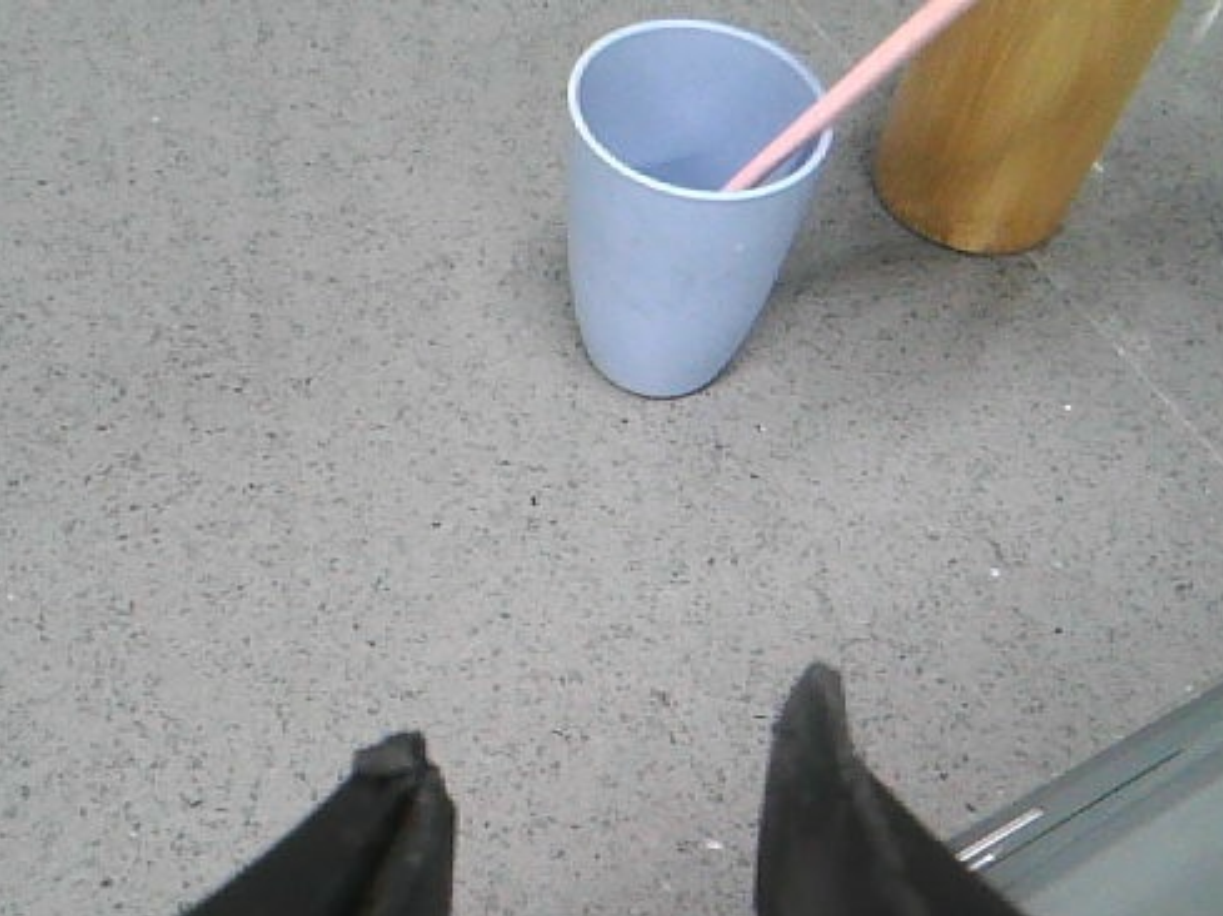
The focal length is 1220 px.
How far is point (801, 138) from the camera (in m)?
0.352
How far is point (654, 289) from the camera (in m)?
0.376
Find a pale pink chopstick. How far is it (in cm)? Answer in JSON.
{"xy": [806, 126], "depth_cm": 34.9}
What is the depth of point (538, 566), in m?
0.395
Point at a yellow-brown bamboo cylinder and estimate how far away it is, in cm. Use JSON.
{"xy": [1011, 101], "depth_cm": 43.3}
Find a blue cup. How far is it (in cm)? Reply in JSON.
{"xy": [676, 101], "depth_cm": 39.7}
